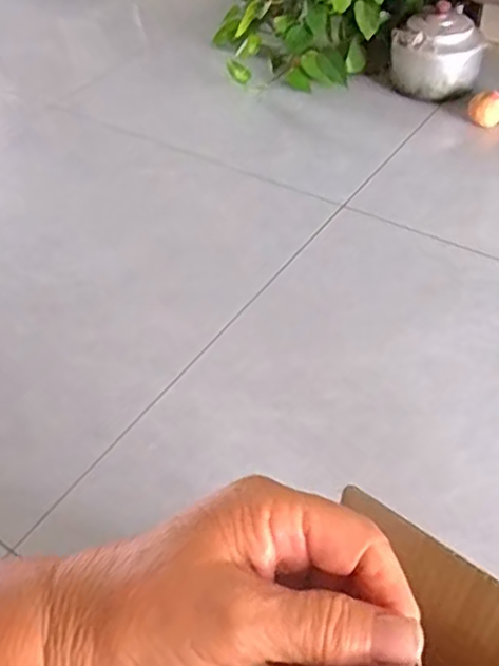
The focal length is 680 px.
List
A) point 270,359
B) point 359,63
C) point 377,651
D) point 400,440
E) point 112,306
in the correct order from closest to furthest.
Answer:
point 377,651 < point 400,440 < point 270,359 < point 112,306 < point 359,63

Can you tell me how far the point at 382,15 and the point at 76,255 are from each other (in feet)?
2.886

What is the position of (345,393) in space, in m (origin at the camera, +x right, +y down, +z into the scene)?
(0.135, 0.084, 0.964)

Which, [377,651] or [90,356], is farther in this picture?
[90,356]

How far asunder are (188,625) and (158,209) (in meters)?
1.194

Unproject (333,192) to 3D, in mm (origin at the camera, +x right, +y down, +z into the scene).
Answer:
(187, -311, 1491)

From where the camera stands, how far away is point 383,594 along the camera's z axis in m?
0.240

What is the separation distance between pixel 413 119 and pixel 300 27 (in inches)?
13.99

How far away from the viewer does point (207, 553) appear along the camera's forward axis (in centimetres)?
23.6

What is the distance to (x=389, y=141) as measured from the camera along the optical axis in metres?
1.479

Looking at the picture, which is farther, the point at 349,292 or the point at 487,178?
the point at 487,178

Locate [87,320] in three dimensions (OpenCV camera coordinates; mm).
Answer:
(-263, -21, 1112)

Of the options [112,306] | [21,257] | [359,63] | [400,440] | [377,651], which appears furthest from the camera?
[359,63]

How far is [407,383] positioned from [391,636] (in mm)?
761

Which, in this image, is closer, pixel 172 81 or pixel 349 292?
pixel 349 292

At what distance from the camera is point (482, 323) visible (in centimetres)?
103.9

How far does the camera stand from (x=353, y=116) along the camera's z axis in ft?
4.997

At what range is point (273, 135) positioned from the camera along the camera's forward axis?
155.9 cm

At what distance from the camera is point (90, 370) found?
103.6cm

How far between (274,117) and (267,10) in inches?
10.50

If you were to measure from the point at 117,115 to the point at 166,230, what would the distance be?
0.493 metres

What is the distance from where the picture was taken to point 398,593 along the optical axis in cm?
23.9

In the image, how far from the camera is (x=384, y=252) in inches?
46.25
